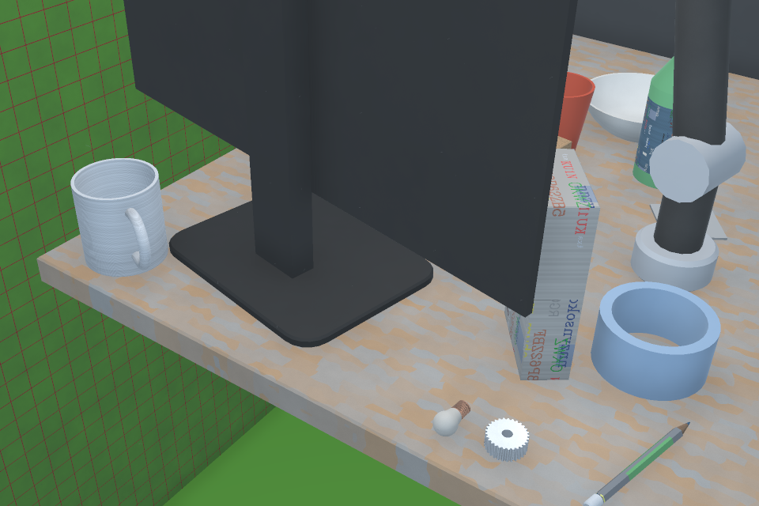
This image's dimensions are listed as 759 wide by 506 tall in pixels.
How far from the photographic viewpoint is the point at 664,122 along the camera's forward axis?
963mm

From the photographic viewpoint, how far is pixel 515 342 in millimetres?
763

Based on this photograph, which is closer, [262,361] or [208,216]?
[262,361]

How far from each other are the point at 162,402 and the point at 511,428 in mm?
1096

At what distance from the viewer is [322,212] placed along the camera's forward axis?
3.052 feet

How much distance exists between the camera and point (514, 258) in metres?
0.649

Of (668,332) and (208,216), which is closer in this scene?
(668,332)

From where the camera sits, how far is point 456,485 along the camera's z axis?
661 mm

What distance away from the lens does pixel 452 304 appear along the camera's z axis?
0.823 meters

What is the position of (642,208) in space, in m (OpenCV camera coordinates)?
(0.279, -0.047, 0.970)

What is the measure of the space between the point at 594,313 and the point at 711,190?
0.483 ft

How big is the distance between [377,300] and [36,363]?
2.493 feet

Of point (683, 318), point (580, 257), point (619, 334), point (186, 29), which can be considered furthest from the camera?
point (186, 29)

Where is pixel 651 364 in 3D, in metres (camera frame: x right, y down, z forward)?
(0.211, 0.087, 0.707)

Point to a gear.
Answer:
(506, 439)

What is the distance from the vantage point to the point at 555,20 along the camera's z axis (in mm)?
545

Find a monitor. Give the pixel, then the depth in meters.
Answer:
(368, 141), 0.720 meters

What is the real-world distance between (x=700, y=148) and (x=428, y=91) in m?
0.266

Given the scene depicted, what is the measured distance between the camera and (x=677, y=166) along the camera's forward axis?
0.788 m
